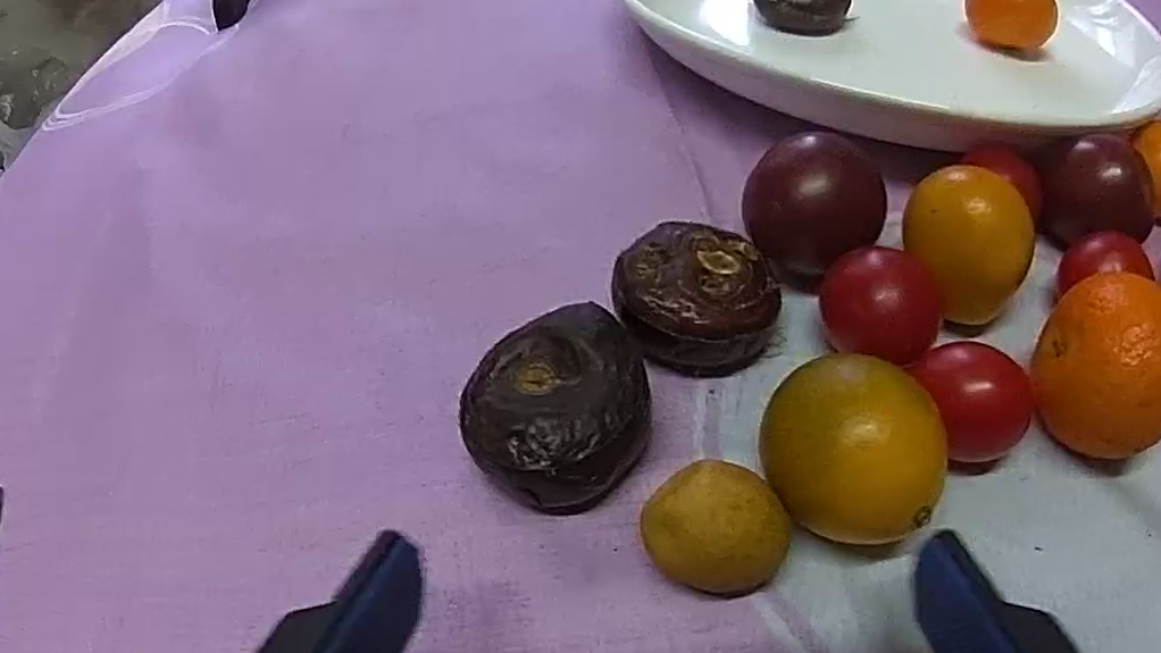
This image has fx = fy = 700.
Q: If someone looks at this photo as it is, which side, left or right, should they search for the white oval plate located at (1072, 88)?
A: right B: left
A: A
Q: Turning the photo upside down by spinning it 180 degrees, on which side would the purple cloth located at (334, 244) appear, left or right?
A: left B: right
A: B
